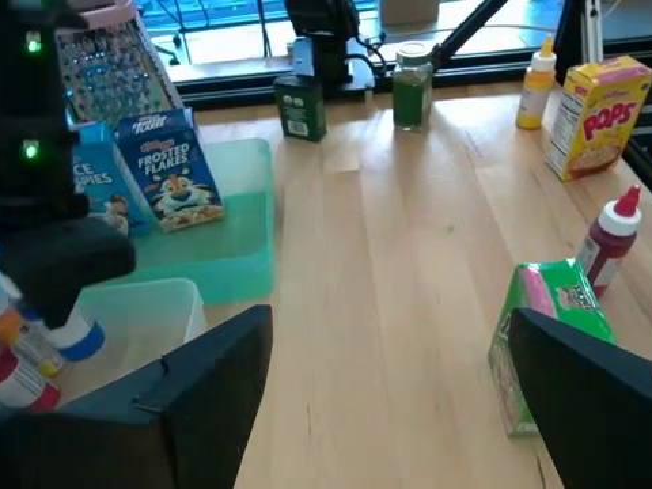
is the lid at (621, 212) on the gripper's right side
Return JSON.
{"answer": true}
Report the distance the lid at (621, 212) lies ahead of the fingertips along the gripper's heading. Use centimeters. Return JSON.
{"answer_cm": 23.5}
